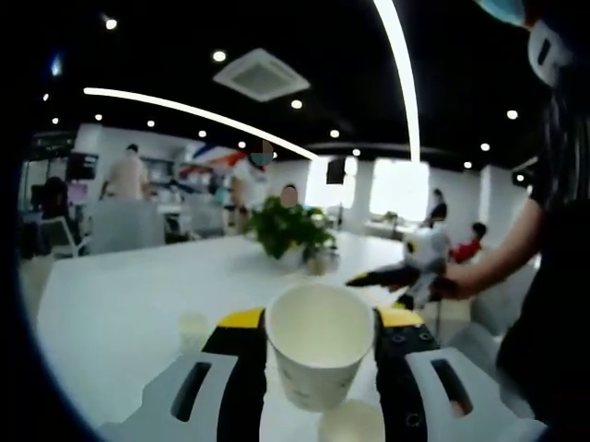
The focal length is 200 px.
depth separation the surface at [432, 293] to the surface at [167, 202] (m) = 3.61
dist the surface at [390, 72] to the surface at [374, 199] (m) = 3.76
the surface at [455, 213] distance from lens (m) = 4.25
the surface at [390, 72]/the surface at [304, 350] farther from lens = surface at [390, 72]
